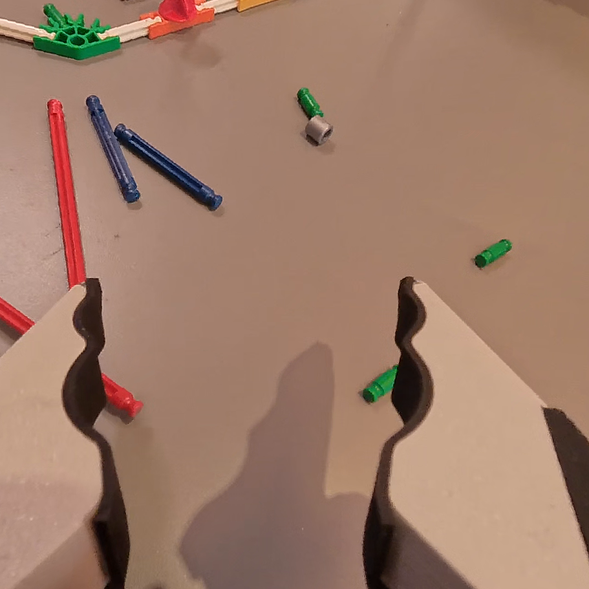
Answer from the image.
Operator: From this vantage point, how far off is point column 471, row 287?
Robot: It's roughly 225 mm from the lens.
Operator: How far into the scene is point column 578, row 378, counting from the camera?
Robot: I'd say 213 mm.
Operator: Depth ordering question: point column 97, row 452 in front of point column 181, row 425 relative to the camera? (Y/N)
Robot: Y.
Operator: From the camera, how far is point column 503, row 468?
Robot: Somewhere near 79 mm.
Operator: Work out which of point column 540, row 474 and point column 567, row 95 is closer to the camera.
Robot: Point column 540, row 474 sits closer.
